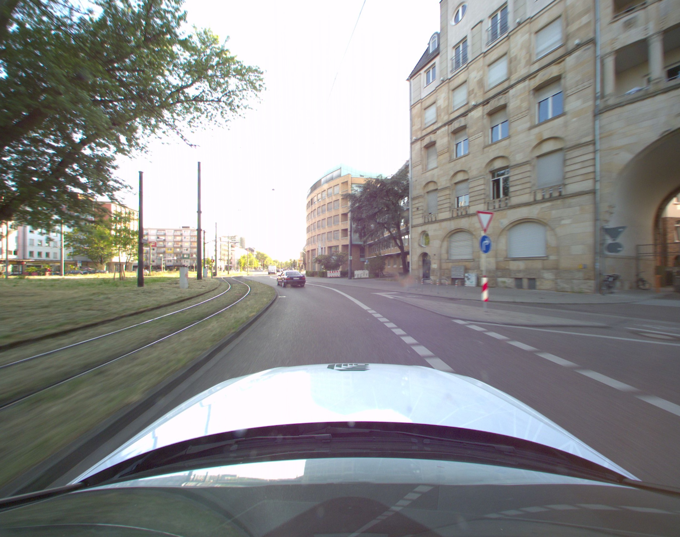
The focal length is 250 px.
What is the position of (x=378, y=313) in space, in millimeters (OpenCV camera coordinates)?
(1073, 1483, 8130)

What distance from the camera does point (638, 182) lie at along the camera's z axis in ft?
50.7

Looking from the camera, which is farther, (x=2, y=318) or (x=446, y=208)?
(x=446, y=208)

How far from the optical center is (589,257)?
13.8 m

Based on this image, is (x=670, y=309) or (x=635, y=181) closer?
(x=670, y=309)

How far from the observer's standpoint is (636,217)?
667 inches

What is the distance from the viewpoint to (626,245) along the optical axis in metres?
15.7

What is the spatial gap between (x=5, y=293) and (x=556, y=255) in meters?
26.6

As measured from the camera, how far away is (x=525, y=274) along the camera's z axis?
16518 millimetres

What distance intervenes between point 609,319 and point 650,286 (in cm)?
1487

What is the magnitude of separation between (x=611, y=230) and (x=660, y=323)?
9.09 m

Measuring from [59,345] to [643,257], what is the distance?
29.5 m

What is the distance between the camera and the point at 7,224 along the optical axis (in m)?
11.2

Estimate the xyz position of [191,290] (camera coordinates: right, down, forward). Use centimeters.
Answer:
(-893, 134, 1482)

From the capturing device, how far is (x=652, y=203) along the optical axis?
18.3 meters

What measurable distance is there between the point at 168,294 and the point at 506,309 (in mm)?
14530

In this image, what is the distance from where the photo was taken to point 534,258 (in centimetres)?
1608

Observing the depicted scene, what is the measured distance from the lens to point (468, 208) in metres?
19.7

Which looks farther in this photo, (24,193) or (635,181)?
(635,181)

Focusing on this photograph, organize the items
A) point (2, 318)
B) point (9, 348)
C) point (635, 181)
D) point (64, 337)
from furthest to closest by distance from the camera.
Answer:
point (635, 181), point (2, 318), point (64, 337), point (9, 348)

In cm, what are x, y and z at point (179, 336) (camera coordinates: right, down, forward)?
(-355, 147, 545)

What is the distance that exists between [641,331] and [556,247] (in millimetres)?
11582

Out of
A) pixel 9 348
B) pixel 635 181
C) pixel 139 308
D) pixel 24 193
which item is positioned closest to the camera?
pixel 9 348
